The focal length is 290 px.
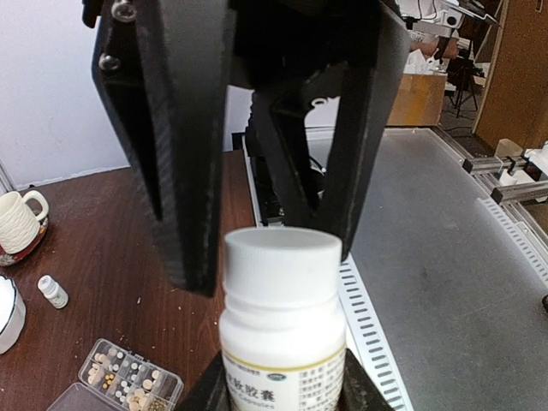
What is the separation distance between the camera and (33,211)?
457mm

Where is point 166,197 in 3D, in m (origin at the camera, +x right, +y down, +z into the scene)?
(-0.020, -0.003, 0.047)

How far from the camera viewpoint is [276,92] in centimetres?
9.9

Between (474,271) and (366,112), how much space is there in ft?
1.432

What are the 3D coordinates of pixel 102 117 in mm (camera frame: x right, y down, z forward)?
(-429, -231, 572)

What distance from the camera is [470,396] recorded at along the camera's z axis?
24.6cm

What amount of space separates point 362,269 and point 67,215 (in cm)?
57.3

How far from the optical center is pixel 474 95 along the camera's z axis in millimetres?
3231

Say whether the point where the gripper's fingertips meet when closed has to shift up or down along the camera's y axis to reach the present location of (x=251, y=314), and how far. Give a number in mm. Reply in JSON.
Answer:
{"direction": "up", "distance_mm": 31}

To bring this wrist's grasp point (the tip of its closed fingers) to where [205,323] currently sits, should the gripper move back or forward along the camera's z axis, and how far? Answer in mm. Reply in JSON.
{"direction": "forward", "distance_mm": 246}

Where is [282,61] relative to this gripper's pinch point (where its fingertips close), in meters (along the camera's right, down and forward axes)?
(-0.001, -0.109, 0.002)

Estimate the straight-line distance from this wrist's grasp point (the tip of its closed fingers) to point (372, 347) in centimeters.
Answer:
26.3

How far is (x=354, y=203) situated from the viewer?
75mm

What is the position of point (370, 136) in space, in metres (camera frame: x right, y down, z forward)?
(0.024, -0.021, 0.072)

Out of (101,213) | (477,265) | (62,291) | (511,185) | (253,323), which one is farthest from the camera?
(511,185)

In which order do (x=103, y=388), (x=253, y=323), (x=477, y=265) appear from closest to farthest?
(x=253, y=323) → (x=103, y=388) → (x=477, y=265)

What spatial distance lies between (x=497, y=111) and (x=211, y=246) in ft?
9.740

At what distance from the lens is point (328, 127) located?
711 millimetres

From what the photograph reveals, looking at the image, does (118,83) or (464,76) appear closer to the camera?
(118,83)

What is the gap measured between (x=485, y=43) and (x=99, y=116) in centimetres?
346.4

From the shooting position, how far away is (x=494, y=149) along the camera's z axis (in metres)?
2.181

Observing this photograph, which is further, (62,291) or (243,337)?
(62,291)

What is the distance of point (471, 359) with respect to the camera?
0.919 ft

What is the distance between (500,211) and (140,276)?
26.81 inches

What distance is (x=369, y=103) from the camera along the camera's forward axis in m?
0.070

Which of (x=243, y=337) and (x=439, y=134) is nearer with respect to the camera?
(x=243, y=337)

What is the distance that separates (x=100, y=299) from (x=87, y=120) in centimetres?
45.9
